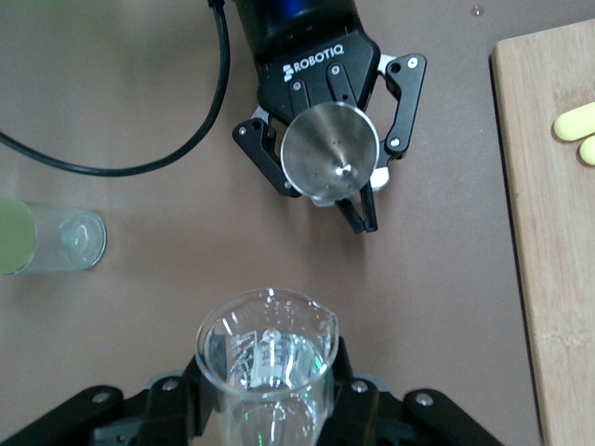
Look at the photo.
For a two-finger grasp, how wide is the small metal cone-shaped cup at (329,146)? Looks like 4.9 cm.
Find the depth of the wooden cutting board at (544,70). 27.9 cm or so.
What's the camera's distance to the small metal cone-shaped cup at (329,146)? 18.9 cm, roughly.
